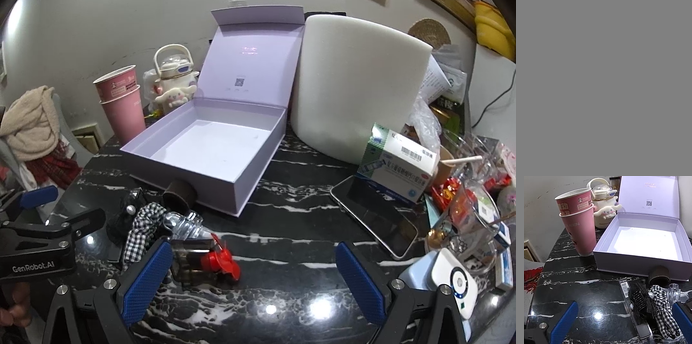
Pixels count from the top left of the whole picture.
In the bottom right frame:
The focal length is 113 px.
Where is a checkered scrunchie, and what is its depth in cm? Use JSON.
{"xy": [663, 310], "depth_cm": 15.1}
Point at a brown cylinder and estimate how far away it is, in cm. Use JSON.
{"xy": [659, 275], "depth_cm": 20.5}
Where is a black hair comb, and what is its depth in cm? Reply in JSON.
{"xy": [641, 300], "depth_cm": 16.2}
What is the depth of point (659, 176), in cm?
31.5
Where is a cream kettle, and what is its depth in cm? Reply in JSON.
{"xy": [604, 205], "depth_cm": 32.7}
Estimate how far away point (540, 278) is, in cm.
26.1
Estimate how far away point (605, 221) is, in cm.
36.7
